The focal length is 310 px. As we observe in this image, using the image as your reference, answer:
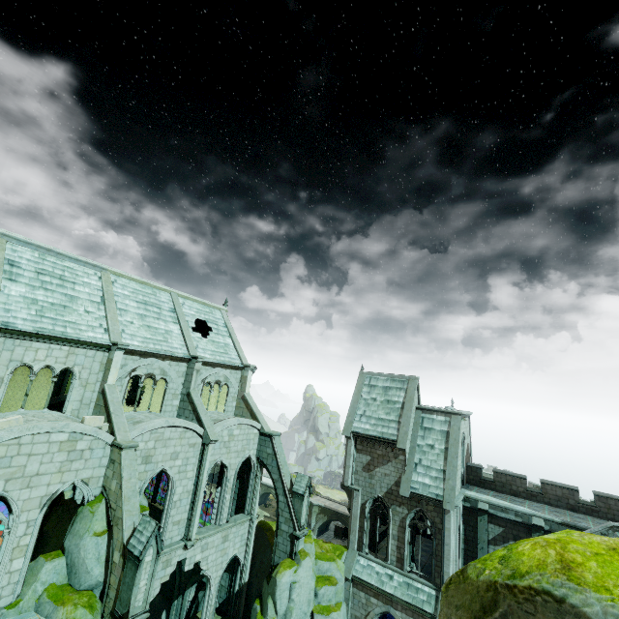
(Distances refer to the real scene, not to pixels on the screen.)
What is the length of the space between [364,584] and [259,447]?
12.3m

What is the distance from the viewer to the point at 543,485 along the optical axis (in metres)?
24.5

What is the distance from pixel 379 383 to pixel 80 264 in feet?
84.2

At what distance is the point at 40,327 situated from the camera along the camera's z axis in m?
16.8

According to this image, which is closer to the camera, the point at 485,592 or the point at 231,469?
the point at 485,592

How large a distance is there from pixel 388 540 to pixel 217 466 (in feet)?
155

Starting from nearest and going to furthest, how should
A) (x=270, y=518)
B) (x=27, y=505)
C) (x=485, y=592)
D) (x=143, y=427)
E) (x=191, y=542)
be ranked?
(x=485, y=592), (x=27, y=505), (x=143, y=427), (x=191, y=542), (x=270, y=518)

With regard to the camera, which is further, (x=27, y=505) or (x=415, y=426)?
(x=415, y=426)

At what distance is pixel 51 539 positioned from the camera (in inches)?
968

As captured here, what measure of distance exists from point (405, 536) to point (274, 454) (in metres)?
11.3

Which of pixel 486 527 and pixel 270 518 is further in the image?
pixel 270 518

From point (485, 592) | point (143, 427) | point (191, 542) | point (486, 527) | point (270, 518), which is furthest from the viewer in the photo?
point (270, 518)

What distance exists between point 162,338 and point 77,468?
9990mm

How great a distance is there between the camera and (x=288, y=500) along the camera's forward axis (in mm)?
22594

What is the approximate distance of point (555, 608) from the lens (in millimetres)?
3828

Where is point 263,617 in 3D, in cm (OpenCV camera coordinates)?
(-291, 1952, 1961)

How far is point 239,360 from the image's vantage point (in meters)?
29.0

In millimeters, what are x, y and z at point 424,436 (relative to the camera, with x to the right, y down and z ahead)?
(9316, 10338, 25156)

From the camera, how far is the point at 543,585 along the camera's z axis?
401 cm

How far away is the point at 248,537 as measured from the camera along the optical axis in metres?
23.7

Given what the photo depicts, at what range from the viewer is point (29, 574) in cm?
1366

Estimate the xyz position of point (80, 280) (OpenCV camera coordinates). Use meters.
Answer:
(-15.66, -1.95, 21.19)

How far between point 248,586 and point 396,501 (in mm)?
13061
